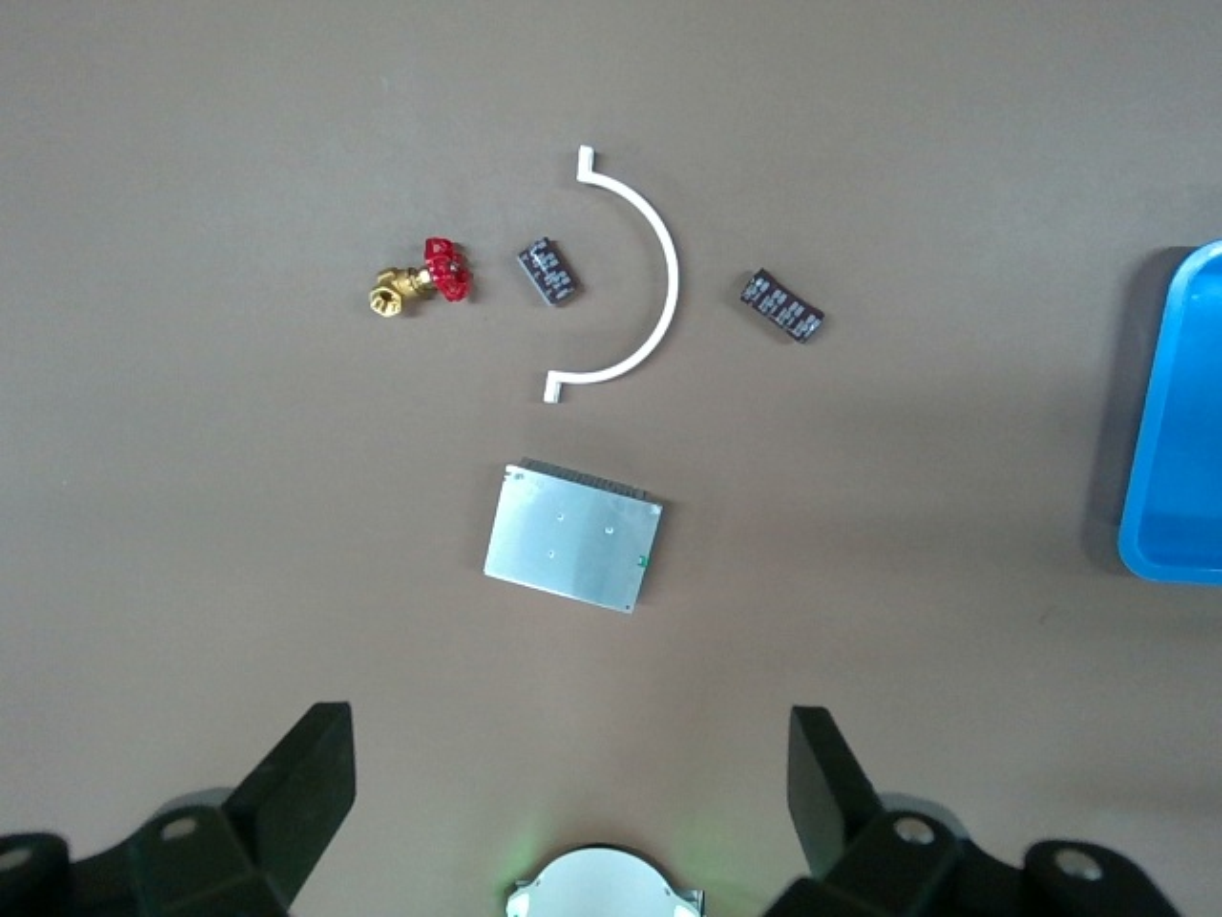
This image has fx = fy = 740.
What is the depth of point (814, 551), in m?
0.635
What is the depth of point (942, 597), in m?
0.636
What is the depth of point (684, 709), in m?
0.676
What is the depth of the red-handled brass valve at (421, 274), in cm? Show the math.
True size ~ 7.3 cm
Opposite edges: (376, 285), (465, 264)
Apparent size = sqrt((465 - 376)**2 + (285 - 264)**2) = 91 px
Depth = focal length * true size / apparent size = 740 * 7.3 / 91 = 59.4 cm
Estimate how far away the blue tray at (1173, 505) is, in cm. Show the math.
True size ~ 22.8 cm
Opposite edges: (1170, 289), (1170, 579)
Apparent size = 579 - 289 = 290 px
Depth = focal length * true size / apparent size = 740 * 22.8 / 290 = 58.2 cm
